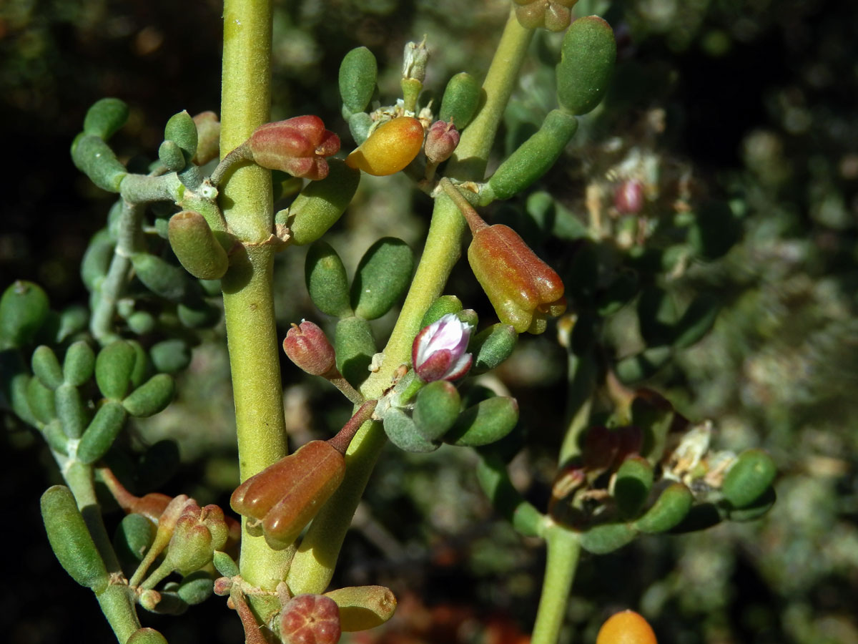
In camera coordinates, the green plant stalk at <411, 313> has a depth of 12.0 centimeters.
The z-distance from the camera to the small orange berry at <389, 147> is 11.4 centimeters.
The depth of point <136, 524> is 12.5 centimeters.
